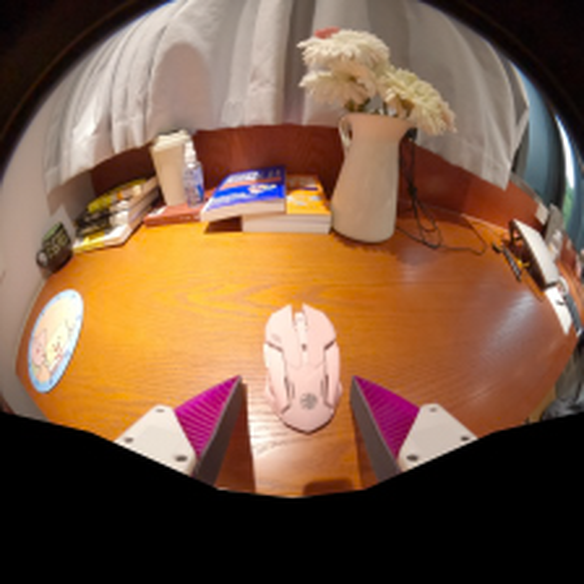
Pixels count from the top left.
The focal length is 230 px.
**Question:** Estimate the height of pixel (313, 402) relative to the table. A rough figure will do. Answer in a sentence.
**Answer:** Its height is 3 cm.

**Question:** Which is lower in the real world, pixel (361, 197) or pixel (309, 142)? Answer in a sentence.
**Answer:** Pixel (361, 197) is lower.

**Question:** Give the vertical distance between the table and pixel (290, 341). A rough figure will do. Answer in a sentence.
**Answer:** It's 4 cm up.

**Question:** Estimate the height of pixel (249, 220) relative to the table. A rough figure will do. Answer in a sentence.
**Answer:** Its height is 3 cm.

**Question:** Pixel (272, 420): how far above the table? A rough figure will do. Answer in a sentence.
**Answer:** Its height is 0 cm.

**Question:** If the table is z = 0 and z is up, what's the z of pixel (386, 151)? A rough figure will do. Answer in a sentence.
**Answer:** It's 16 cm up.

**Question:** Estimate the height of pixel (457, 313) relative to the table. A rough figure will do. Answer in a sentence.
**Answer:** Its height is 0 cm.

